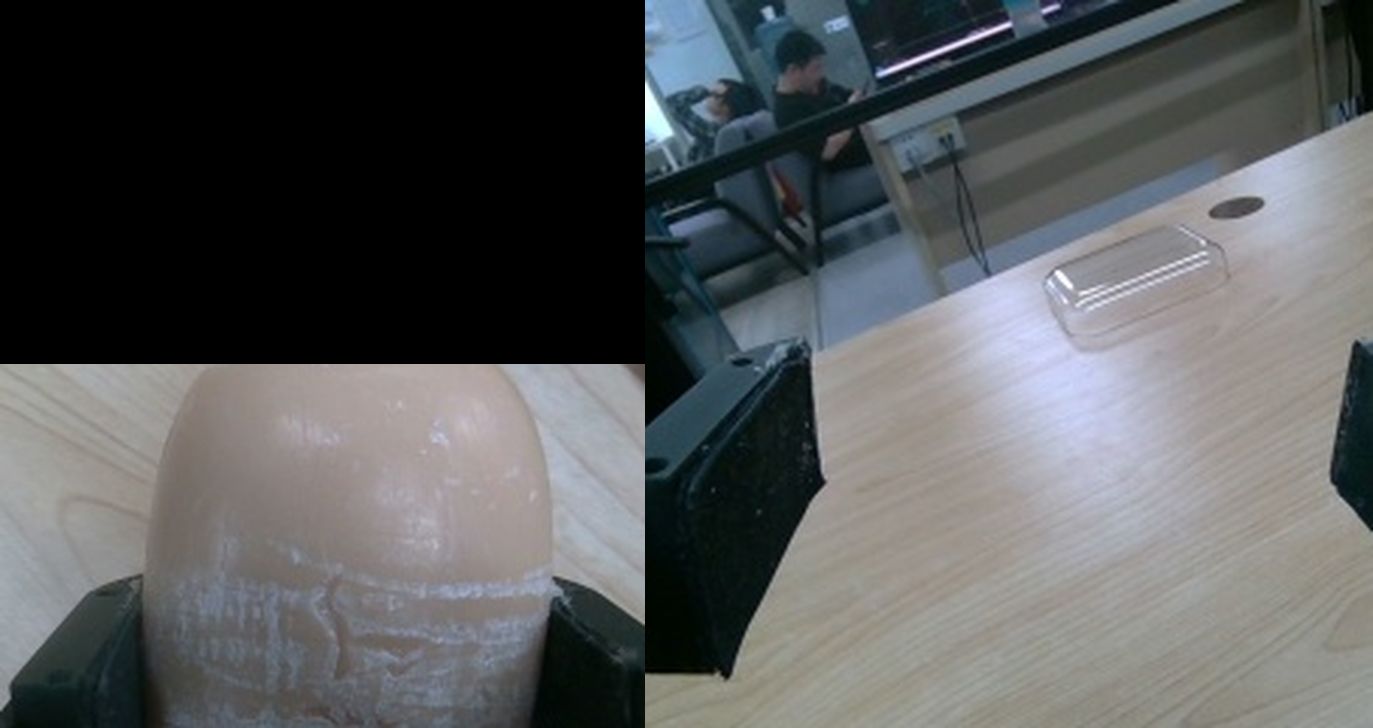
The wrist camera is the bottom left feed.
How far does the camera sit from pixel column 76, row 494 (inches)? approx. 5.0 inches
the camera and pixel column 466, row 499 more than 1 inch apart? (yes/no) yes
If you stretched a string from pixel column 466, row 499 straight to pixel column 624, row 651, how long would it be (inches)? approx. 1.1 inches
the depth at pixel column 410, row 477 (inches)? approx. 2.8 inches
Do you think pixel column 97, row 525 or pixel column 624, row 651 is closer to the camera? pixel column 624, row 651
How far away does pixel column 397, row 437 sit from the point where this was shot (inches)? approx. 2.8 inches
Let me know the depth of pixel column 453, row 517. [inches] approx. 2.8 inches
